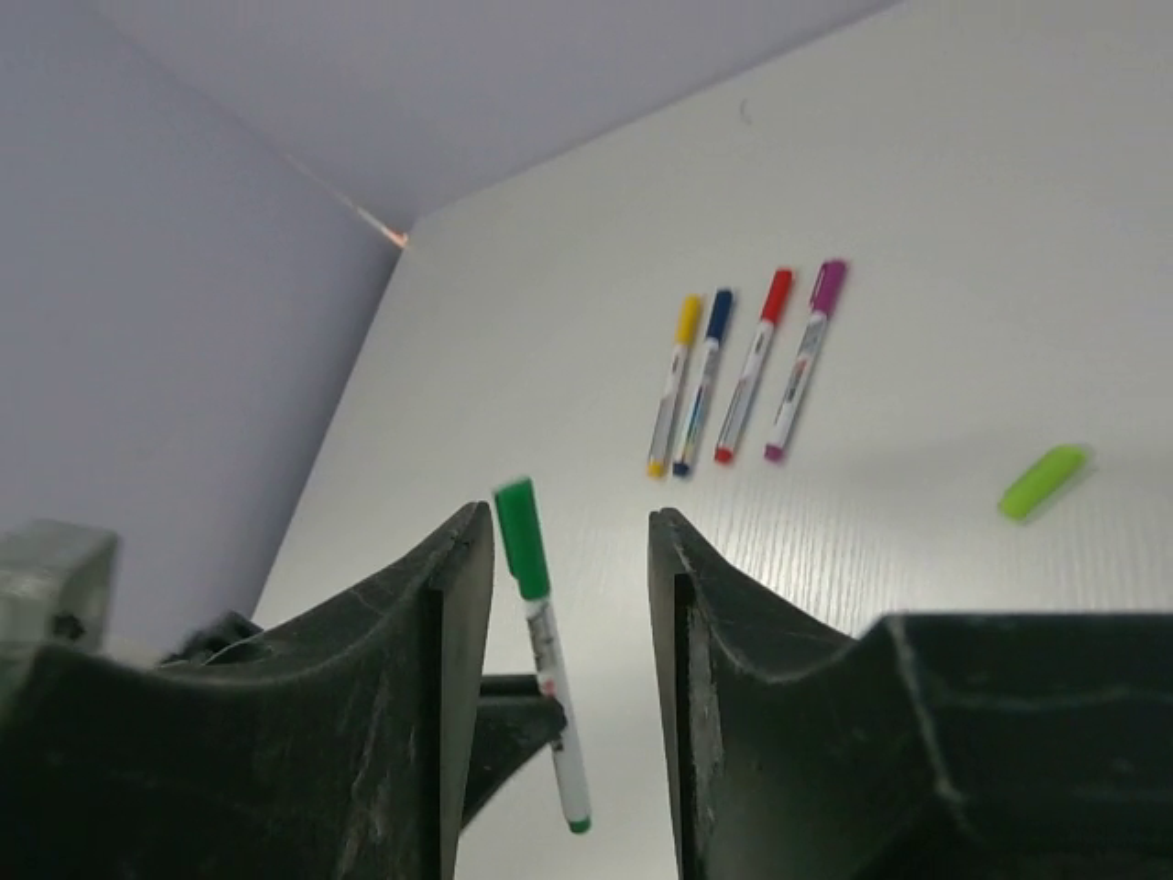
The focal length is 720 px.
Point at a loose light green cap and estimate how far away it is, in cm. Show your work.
Pixel: (1045, 481)
Opposite edges: (1003, 516), (1083, 446)
Apparent size = sqrt((1083 - 1003)**2 + (516 - 446)**2) = 106 px
Real size ~ 4.7 cm
Depth = focal length * real size / apparent size = 720 * 4.7 / 106 = 31.9 cm
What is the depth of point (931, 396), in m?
0.385
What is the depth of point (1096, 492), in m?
0.317
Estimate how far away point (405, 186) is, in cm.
86.5
